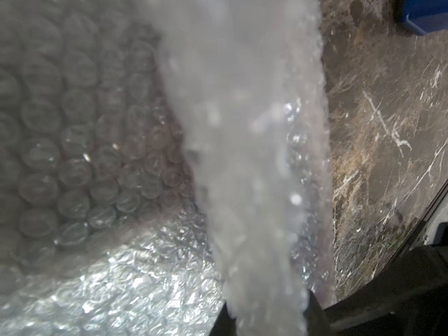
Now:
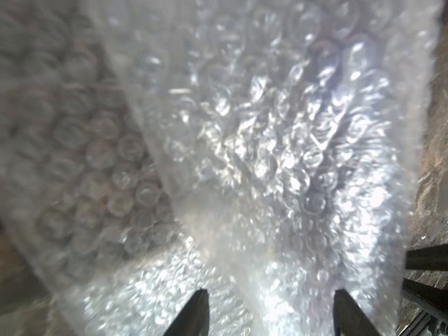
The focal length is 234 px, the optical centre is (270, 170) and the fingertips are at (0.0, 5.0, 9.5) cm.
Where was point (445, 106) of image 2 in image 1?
[366, 106]
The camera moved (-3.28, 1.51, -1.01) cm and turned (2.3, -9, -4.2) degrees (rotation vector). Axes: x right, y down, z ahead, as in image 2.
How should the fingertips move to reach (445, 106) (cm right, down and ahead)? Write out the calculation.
Same point in image 1: (366, 106)
Lens distortion: small
With the camera's turn undone = (366, 106) rotated by (-2.3, 9, 4.2) degrees = (416, 120)
Parallax in x = 416 - 445 = -29 px
Pixels from centre = 416 - 270 = 146 px
Depth = (focal length · move right - pixels from centre · move ahead) / parallax = (234 · (-3.28) - 146 · (-1.01)) / (-29) = (-767.52 - (-147.46)) / (-29) = -620.06 / (-29) = 21.4 cm
Right of the camera ≈ 16.1 cm
Down from the camera ≈ -5.5 cm
From the fingertips = (right, down, depth) - fingertips = (16.1, -5.5, 21.4) - (0.0, 5.0, 9.5) = (16.1, -10.5, 11.9) cm
If I closed now, would that point be between the fingertips? no
